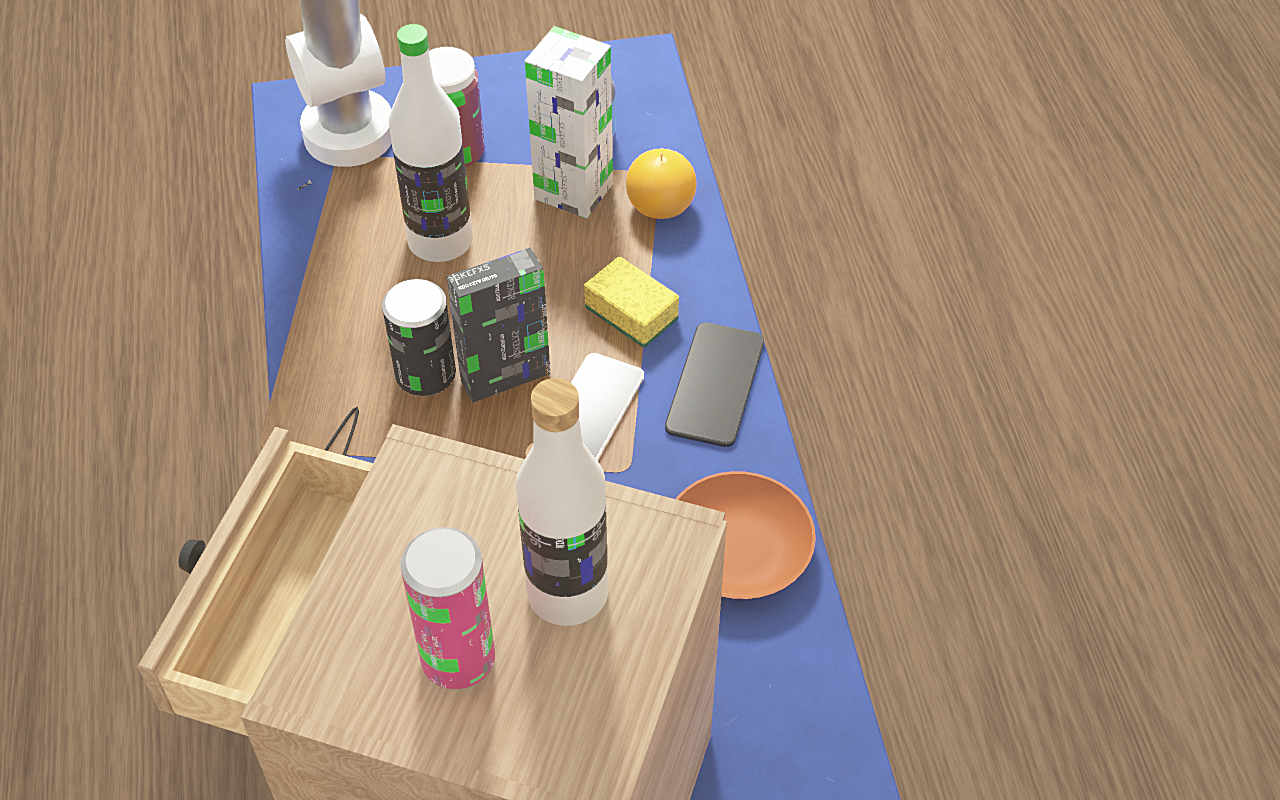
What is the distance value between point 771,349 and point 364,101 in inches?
41.33

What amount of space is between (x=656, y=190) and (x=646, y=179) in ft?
0.057

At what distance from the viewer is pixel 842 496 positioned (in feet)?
8.621

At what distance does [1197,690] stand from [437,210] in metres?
1.351

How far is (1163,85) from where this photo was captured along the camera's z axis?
10.578 ft

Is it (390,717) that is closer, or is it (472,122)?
(390,717)

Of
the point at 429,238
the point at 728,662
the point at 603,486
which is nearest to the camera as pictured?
the point at 603,486

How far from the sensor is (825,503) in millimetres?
2620

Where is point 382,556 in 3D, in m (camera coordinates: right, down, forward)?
(-0.192, 0.117, 1.232)

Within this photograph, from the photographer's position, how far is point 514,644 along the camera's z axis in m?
1.187

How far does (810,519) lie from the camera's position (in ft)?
5.411

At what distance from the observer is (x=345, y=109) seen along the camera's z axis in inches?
76.74

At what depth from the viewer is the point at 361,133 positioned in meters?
1.979

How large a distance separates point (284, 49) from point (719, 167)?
36.17 inches

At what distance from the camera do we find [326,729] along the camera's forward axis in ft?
3.757

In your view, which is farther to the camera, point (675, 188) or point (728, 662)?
point (675, 188)

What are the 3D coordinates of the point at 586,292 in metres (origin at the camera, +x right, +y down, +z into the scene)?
(-0.059, -0.119, 1.832)
